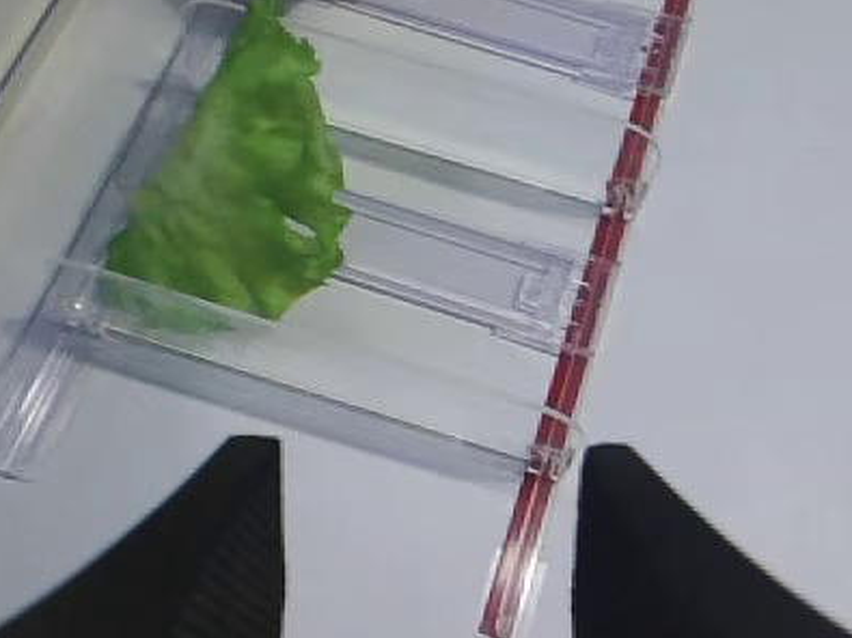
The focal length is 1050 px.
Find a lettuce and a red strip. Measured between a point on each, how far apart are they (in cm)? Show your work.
Lettuce: pixel (238, 223), depth ≈ 33.2 cm
Red strip: pixel (570, 376), depth ≈ 37.1 cm
Gap across the image ≈ 12.1 cm
Depth gap = 37.1 - 33.2 = 3.9 cm
Total distance = √(gap across the image² + depth gap²) = √(12.1² + 3.9²) = 12.7 cm
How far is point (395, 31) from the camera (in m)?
0.429
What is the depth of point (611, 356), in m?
0.376
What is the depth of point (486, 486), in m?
0.353
